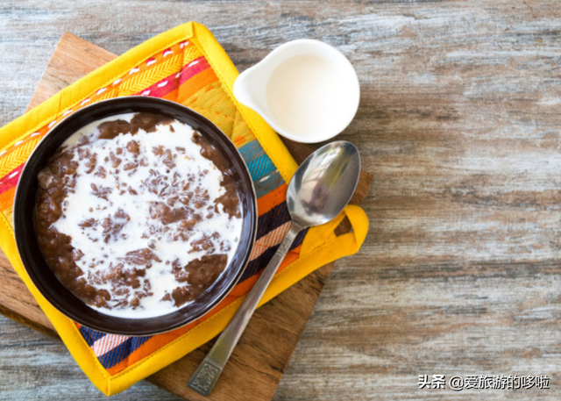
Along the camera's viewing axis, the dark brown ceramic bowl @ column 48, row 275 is 33.8 cm out.
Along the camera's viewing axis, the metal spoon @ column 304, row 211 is 37.2 cm out.
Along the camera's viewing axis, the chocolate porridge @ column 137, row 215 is 34.1 cm out.
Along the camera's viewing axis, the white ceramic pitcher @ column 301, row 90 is 39.7 cm out.
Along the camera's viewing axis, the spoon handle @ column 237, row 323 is 36.8 cm out.
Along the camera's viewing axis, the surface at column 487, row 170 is 43.5 cm out.
